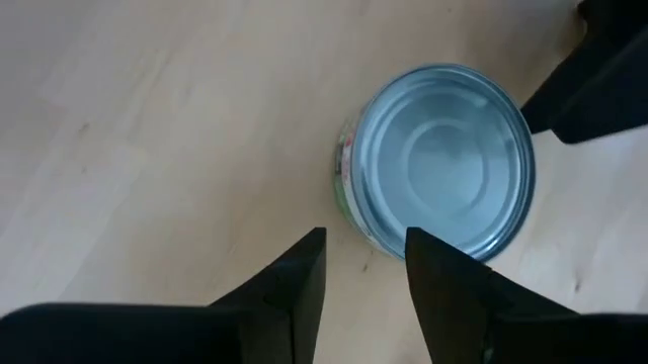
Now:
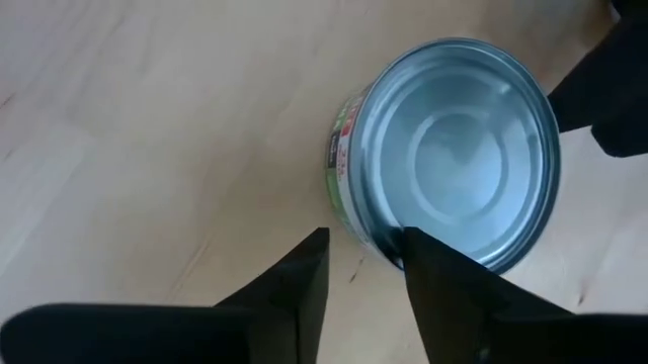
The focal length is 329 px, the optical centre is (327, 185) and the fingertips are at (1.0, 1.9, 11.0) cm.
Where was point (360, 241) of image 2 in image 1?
[366, 238]
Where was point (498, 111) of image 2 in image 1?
[478, 122]
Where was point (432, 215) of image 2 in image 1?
[426, 212]
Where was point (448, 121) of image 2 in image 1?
[435, 131]
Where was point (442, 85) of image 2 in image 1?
[429, 102]
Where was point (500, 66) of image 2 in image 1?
[477, 84]
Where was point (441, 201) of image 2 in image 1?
[434, 199]
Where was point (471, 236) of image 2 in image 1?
[461, 228]
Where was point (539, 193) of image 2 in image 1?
[518, 190]
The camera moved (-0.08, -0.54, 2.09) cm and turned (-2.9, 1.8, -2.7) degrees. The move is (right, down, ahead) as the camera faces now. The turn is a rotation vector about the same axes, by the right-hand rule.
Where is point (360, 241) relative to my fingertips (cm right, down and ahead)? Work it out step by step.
Same point in image 1: (366, 238)
Lens distortion: small
With the camera's turn undone = (366, 238) rotated by (2.9, -1.8, 2.7) degrees = (353, 222)
Disparity in y = 222 - 241 = -19 px
Pixels from centre = 222 - 185 = 37 px
Depth = (focal length * move down - pixels from centre * move ahead) / disparity = (329 * (-0.54) - 37 * 2.09) / (-19) = (-177.66 - 77.33) / (-19) = -254.99 / (-19) = 13.4 cm
Right of the camera = (x - centre x) * depth / focal length = (360 - 327) * 13.4 / 329 = 1.3 cm
Down from the camera = (y - centre y) * depth / focal length = (241 - 185) * 13.4 / 329 = 2.3 cm
From the fingertips = (right, down, depth) - fingertips = (1.3, 2.3, 13.4) - (1.0, 1.9, 11.0) = (0.3, 0.4, 2.4) cm
Is that point where the fingertips would close? no
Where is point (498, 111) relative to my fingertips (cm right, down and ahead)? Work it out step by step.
Same point in image 1: (478, 122)
Lens distortion: small
With the camera's turn undone = (478, 122) rotated by (2.9, -1.8, 2.7) degrees = (470, 113)
Disparity in x = 470 - 498 = -28 px
Pixels from centre = 470 - 327 = 143 px
Depth = (focal length * move right - pixels from centre * move ahead) / disparity = (329 * (-0.08) - 143 * 2.09) / (-28) = (-26.32 - 298.87) / (-28) = -325.19 / (-28) = 11.6 cm
Right of the camera = (x - centre x) * depth / focal length = (498 - 327) * 11.6 / 329 = 6.0 cm
Down from the camera = (y - centre y) * depth / focal length = (111 - 185) * 11.6 / 329 = -2.6 cm
From the fingertips = (right, down, depth) - fingertips = (6.0, -2.6, 11.6) - (1.0, 1.9, 11.0) = (5.0, -4.5, 0.6) cm
Is that point where the fingertips would close? no
